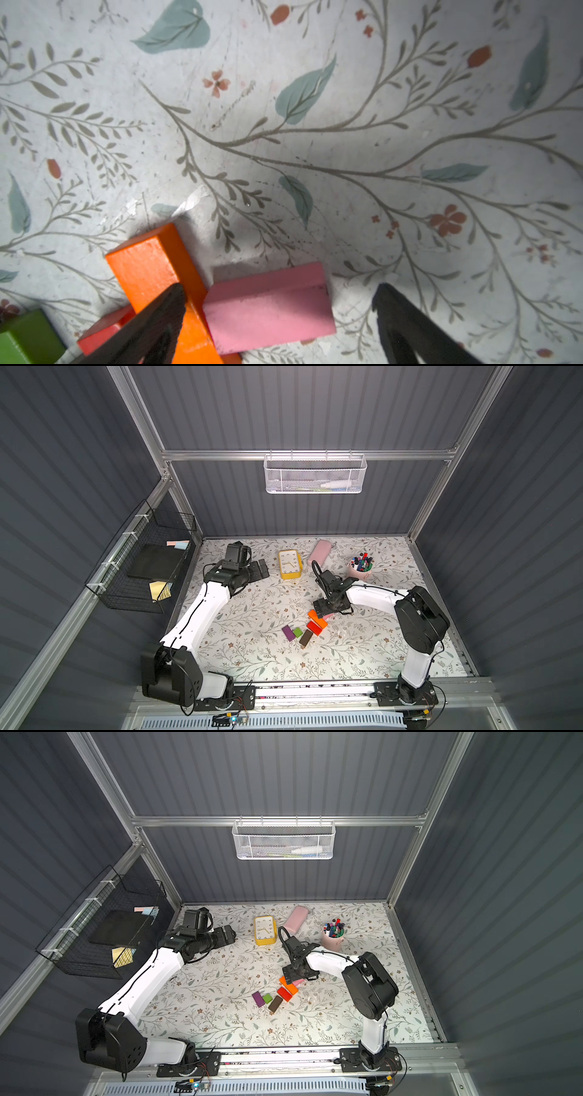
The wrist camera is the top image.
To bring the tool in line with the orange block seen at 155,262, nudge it left.
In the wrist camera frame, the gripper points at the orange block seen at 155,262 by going up.
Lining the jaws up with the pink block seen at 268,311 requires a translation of 8 mm left and 7 mm down.
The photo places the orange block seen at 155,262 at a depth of 94 mm.
